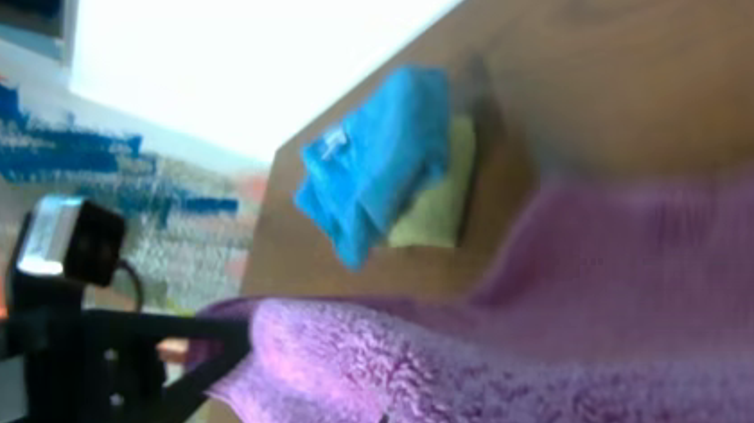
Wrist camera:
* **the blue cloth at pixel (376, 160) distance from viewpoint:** 47.3 centimeters
